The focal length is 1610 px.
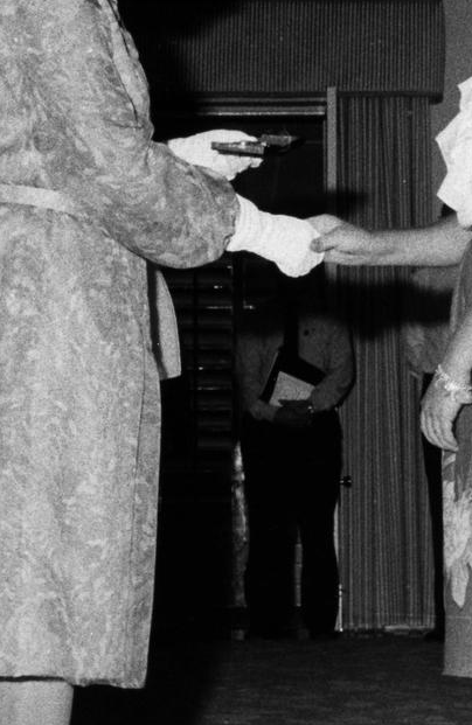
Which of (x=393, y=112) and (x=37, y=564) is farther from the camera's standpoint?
(x=393, y=112)

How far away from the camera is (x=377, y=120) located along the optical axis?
19.0 feet

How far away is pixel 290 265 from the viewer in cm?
204

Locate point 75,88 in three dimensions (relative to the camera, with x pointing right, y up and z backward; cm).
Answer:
(-18, 31, -181)

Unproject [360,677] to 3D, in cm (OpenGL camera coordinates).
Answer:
(35, -88, -445)

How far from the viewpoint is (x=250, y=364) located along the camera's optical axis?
5.59 meters

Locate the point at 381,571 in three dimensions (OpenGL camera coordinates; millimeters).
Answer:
(517, -743, -5688)

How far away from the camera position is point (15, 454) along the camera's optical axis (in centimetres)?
183

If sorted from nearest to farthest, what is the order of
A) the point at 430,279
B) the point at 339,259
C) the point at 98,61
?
the point at 98,61
the point at 339,259
the point at 430,279

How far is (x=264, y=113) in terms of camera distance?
5.91 metres

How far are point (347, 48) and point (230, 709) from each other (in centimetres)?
273

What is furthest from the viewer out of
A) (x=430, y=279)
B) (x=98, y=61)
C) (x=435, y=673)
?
(x=430, y=279)

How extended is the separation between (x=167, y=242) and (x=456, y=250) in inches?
18.6

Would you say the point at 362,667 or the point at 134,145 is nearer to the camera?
the point at 134,145

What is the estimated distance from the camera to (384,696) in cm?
411

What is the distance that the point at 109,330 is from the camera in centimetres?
187

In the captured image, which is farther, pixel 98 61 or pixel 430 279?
pixel 430 279

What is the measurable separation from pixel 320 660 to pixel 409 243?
112 inches

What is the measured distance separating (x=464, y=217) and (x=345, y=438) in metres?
3.79

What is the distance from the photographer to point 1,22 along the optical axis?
1.84 meters

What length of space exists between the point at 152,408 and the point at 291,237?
11.2 inches

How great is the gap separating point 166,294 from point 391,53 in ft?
12.6

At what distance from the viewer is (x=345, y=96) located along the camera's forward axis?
19.0 feet
